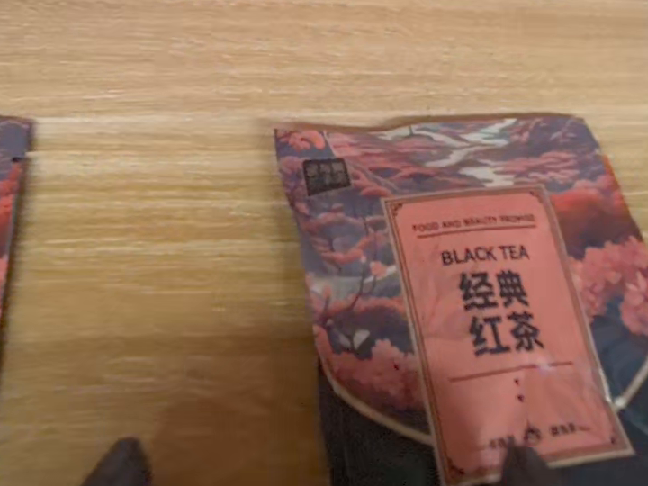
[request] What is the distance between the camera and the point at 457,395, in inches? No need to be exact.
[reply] About 4 inches.
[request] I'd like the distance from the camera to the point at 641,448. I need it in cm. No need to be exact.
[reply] Roughly 11 centimetres.
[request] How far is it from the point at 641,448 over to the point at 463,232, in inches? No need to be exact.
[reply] About 2 inches, straight-line.
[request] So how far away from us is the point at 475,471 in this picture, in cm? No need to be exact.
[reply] Depth: 11 centimetres.
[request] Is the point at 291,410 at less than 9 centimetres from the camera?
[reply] nope
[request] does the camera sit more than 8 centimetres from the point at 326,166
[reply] yep
